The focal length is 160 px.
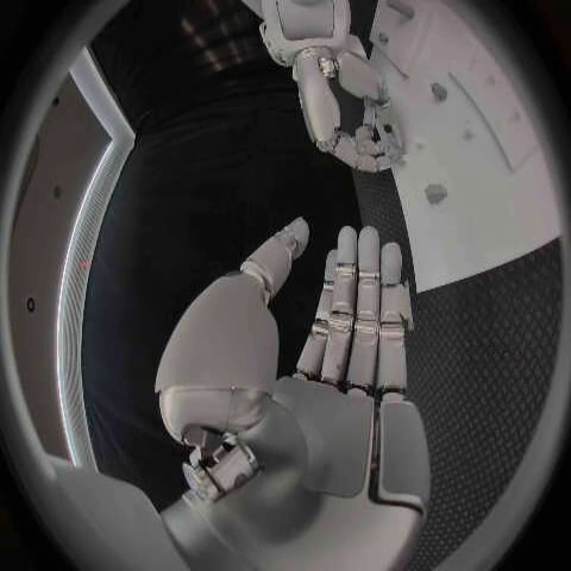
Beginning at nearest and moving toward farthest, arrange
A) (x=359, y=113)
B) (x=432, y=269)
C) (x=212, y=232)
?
(x=432, y=269) < (x=359, y=113) < (x=212, y=232)

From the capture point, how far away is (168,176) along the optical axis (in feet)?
2.49

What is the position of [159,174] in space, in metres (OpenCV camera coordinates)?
(-0.837, -0.589, 0.761)

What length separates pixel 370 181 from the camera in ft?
0.98

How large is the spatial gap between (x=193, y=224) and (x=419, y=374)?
2.896 feet

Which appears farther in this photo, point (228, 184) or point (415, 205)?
point (228, 184)

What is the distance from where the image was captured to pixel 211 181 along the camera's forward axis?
29.43 inches

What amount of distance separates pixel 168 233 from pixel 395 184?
0.89 metres

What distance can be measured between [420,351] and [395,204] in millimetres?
192

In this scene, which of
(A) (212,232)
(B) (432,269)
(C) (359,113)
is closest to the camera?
(B) (432,269)

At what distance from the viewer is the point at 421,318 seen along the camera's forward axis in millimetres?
179

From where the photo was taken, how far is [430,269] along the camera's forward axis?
0.16m

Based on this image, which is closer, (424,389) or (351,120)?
(424,389)

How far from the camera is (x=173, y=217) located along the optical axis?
68.2 cm

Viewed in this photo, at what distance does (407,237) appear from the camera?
0.20m

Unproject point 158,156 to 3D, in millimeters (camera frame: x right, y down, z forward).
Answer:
(-936, -757, 800)

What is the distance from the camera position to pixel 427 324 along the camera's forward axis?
0.547ft

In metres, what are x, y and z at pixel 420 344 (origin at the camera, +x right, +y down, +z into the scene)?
(0.190, 0.066, 0.180)

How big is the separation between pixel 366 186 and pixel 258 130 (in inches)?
32.25

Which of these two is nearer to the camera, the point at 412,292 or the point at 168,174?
the point at 412,292

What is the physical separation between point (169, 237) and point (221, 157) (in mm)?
476

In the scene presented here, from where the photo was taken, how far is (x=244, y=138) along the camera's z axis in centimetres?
81.9

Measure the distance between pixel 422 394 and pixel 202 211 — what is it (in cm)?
91.2
